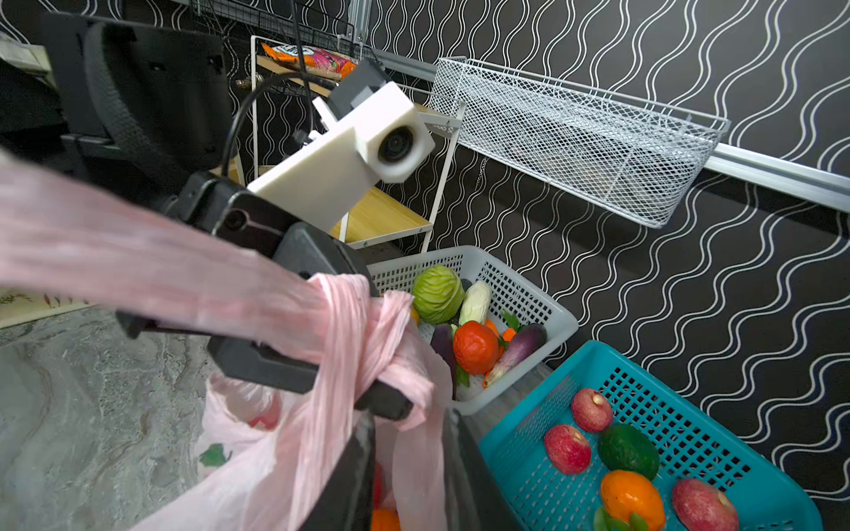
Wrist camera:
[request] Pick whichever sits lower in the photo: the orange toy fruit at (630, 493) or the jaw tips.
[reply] In the photo, the orange toy fruit at (630, 493) appears lower than the jaw tips.
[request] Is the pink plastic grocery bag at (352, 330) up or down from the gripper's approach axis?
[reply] It's up in the gripper's frame.
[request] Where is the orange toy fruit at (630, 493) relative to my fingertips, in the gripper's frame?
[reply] You'd move 25.8cm to the right, 29.4cm down and 12.7cm forward.
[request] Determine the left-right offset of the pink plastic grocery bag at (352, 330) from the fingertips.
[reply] Something like 1.8cm to the left.
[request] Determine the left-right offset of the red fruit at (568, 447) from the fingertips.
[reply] Something like 20.7cm to the right.
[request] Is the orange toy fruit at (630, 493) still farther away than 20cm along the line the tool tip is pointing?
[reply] No.
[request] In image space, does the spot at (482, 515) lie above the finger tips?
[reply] No.
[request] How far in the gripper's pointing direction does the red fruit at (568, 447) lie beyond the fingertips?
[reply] About 17.3cm.
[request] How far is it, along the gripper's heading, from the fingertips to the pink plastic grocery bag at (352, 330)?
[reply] Still 1.7cm.
